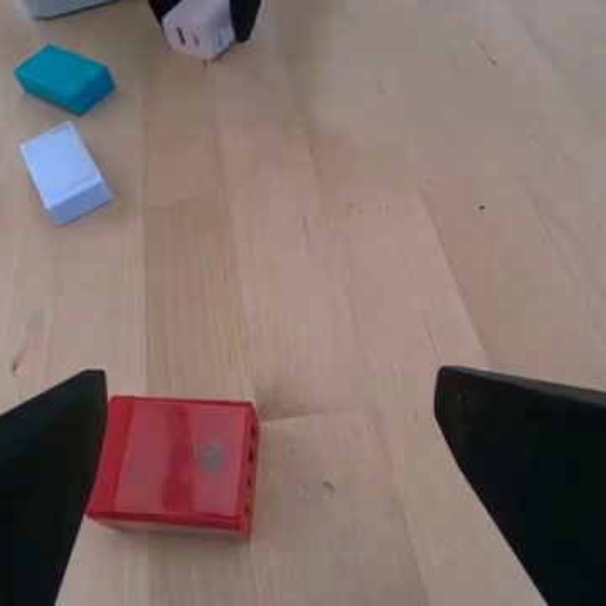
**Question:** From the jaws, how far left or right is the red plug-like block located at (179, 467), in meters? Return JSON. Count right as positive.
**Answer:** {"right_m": -0.028}

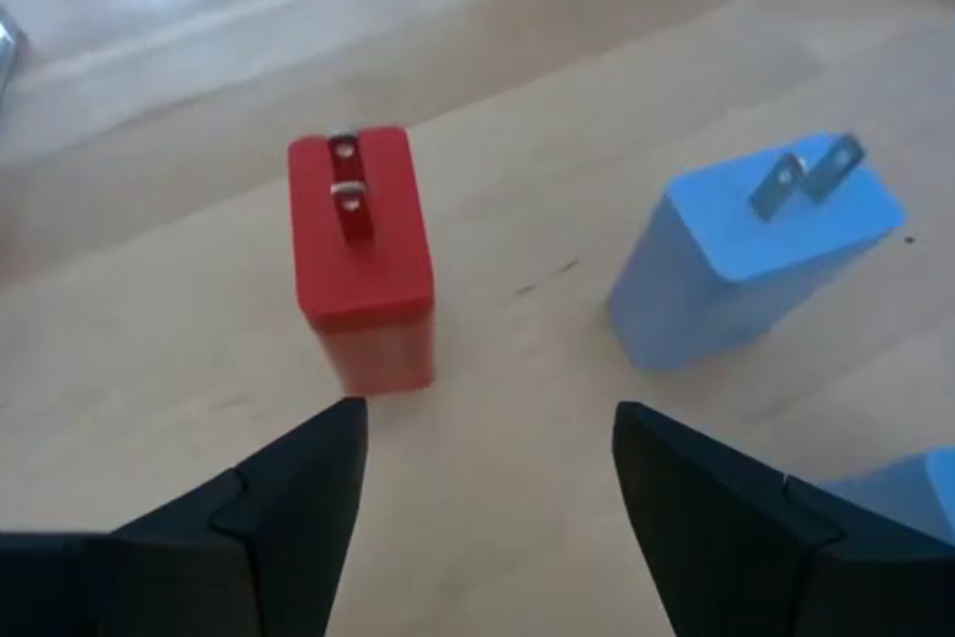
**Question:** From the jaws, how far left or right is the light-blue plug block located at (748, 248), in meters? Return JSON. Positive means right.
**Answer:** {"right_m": 0.055}

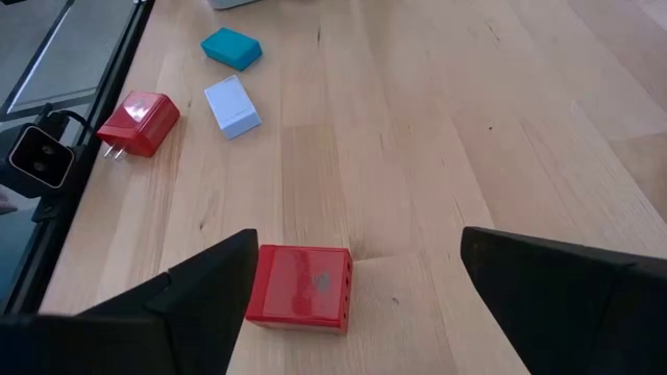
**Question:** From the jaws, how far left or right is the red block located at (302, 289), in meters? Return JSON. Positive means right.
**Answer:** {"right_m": -0.028}

